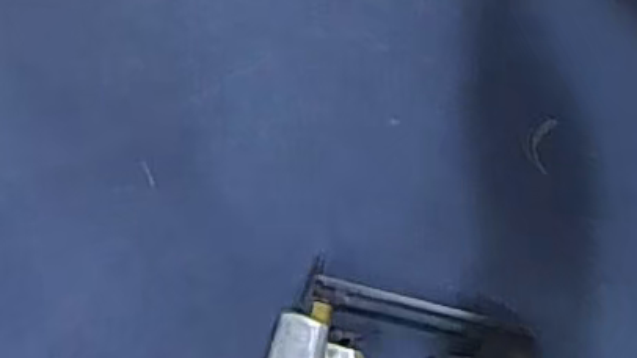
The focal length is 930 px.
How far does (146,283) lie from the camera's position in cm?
76.6

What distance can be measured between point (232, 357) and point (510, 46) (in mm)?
335

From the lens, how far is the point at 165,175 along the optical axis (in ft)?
2.532

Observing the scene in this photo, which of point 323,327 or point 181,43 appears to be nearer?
point 323,327

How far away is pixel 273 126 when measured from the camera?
76.2cm

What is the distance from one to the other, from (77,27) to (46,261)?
0.652ft

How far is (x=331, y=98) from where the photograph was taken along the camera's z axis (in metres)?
0.756

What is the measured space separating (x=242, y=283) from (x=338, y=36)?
215 mm

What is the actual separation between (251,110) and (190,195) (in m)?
0.086

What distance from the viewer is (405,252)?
74.5 centimetres

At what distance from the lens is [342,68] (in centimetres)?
75.6

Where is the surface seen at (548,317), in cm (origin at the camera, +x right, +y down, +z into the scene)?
(18.1, 10.9, 72.8)

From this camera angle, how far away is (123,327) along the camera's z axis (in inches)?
30.07

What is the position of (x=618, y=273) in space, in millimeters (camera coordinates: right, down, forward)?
(241, 76, 736)

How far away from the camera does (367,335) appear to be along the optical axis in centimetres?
72.9

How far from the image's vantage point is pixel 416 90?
74.8 centimetres

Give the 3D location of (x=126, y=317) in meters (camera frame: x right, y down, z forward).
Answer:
(-0.155, 0.112, 0.765)

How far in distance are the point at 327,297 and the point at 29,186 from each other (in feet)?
0.881

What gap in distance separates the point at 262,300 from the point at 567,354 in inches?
9.56
